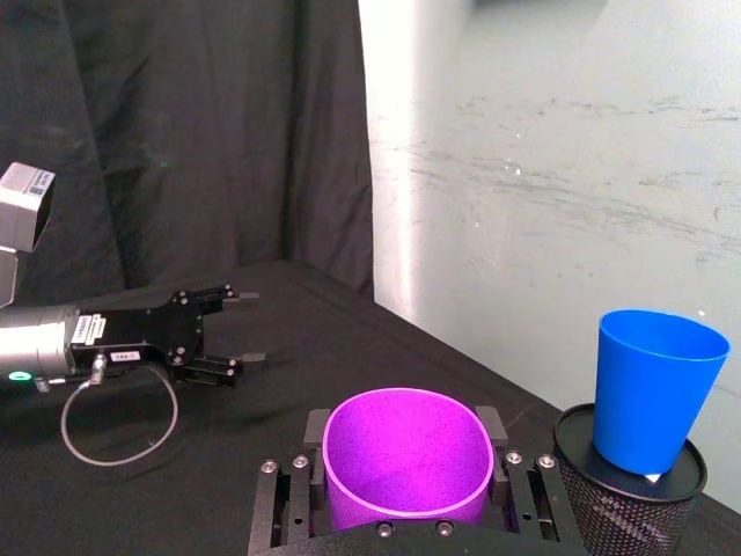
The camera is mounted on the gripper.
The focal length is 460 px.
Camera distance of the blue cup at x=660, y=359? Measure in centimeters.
22.8 centimeters

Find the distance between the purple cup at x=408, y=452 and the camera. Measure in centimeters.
16.7 centimeters

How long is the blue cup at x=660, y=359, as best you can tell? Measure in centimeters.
9.5 centimeters

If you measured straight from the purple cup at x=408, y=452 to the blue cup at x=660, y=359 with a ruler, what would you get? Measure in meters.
0.148 meters

